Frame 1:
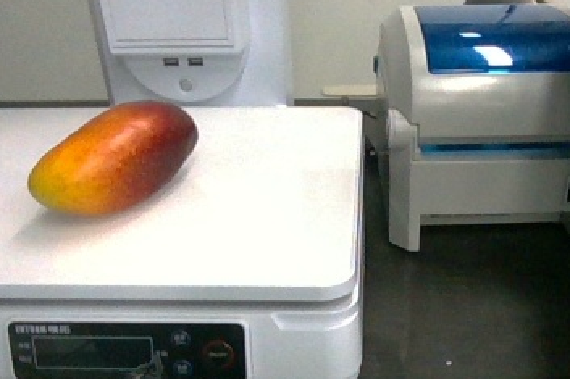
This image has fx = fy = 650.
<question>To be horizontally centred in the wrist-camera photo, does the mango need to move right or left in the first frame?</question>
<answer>right</answer>
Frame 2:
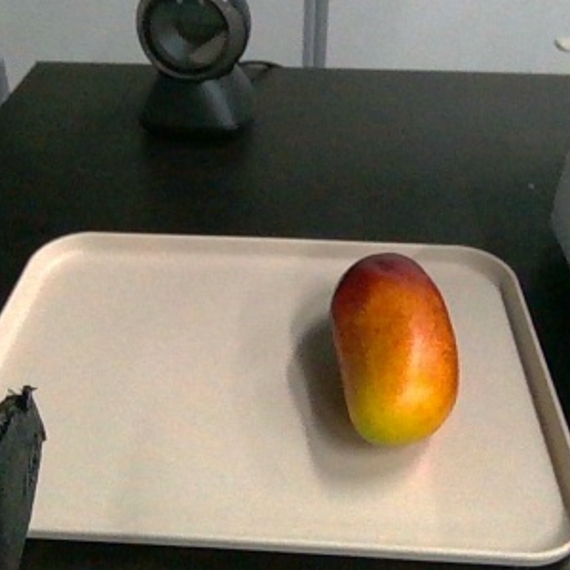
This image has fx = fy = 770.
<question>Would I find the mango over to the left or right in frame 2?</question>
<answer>right</answer>
